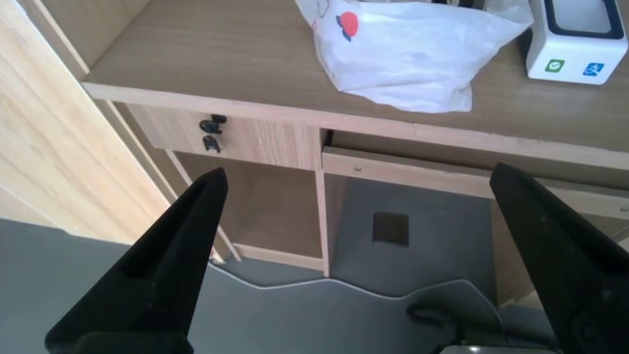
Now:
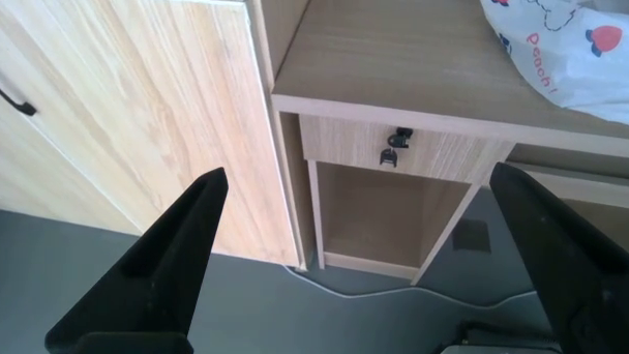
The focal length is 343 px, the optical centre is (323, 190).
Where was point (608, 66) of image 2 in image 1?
[360, 51]
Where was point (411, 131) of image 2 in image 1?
[225, 118]
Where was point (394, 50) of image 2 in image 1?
[215, 40]
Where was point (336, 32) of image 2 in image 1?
[168, 24]
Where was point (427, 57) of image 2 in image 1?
[243, 47]
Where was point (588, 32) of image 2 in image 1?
[337, 18]
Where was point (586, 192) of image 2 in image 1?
[407, 175]
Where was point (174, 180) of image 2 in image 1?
[52, 170]
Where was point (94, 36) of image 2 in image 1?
out of view
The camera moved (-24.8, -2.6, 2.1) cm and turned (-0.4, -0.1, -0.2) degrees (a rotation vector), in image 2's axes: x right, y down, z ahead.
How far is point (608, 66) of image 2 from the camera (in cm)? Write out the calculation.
In image 1: (360, 51)
Lens distortion: small
Without the rotation = (360, 51) rotated by (0.4, 0.1, 0.2) degrees = (361, 48)
Parallax in x = 361 − 608 = -247 px
Pixels from centre = 361 − 323 = 38 px
Depth = (focal length × move right − pixels from centre × move ahead) ÷ parallax = (343 × (-24.8) − 38 × 2.1) ÷ (-247) = (-8506.4 − 79.8) ÷ (-247) = -8586.2 ÷ (-247) = 34.8 cm
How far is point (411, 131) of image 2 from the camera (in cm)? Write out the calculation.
In image 1: (225, 118)
Lens distortion: small
Without the rotation = (225, 118) rotated by (0.4, 0.1, 0.2) degrees = (226, 115)
Parallax in x = 226 − 411 = -185 px
Pixels from centre = 226 − 323 = -97 px
Depth = (focal length × move right − pixels from centre × move ahead) ÷ parallax = (343 × (-24.8) − (-97) × 2.1) ÷ (-185) = (-8506.4 − (-203.7)) ÷ (-185) = -8302.7 ÷ (-185) = 44.9 cm
